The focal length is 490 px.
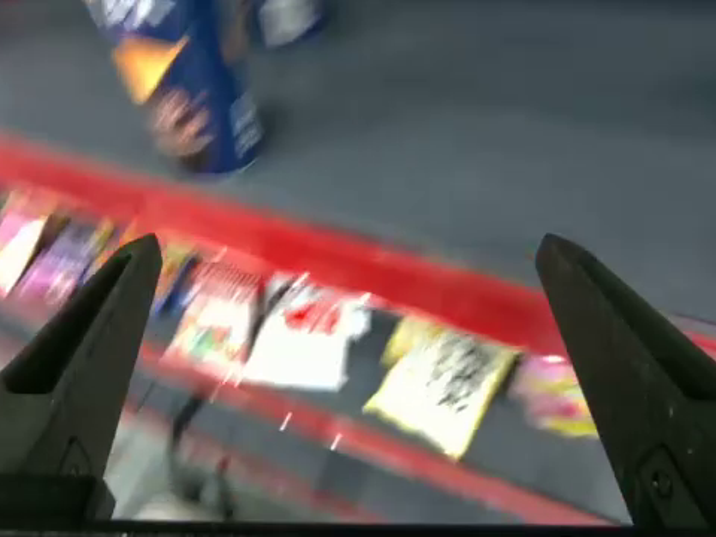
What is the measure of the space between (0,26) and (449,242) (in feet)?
1.743

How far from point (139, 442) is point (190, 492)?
17.7 cm

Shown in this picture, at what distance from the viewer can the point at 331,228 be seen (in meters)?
0.292

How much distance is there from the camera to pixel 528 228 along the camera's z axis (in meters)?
0.290

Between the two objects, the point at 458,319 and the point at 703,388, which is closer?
the point at 703,388

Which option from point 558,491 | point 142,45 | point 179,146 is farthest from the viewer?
point 558,491

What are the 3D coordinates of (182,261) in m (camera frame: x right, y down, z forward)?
(-0.283, -0.010, 0.767)

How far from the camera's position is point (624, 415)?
0.095m

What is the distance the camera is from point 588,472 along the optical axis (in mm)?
614

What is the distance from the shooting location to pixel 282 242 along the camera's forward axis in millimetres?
297

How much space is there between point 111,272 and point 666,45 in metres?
0.433

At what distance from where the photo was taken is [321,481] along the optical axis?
3.234ft

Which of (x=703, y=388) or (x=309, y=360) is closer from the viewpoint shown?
(x=703, y=388)

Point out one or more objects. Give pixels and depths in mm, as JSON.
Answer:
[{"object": "navy can", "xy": [191, 97], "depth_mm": 254}]

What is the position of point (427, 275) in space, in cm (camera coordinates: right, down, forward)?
(3.8, 0.4, 27.7)

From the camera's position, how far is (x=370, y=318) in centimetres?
71.6

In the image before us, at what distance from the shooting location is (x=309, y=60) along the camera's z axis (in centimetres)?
40.1

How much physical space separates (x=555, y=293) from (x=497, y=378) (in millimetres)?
571
